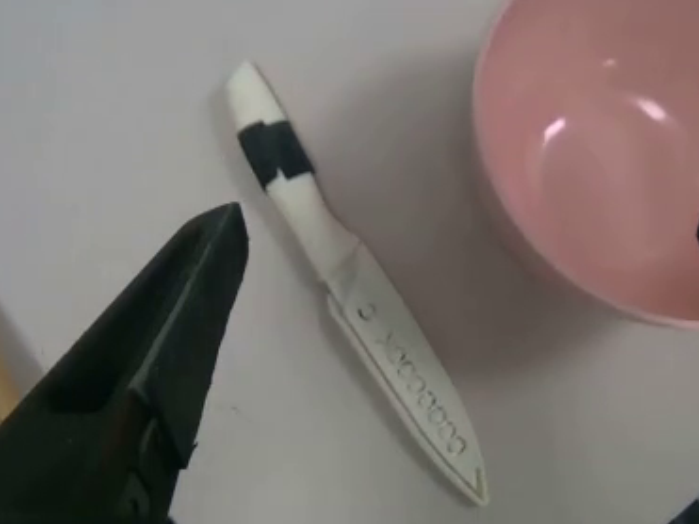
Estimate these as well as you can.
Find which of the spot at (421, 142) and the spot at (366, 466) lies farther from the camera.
spot at (421, 142)
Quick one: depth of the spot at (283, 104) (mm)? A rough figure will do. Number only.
289
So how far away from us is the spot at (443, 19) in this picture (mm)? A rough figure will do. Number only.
303
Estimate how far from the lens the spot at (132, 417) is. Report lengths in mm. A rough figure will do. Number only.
85
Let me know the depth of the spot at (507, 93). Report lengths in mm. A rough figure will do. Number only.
246
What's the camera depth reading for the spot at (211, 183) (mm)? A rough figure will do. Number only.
278
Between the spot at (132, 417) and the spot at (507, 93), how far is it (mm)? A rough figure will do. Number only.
206
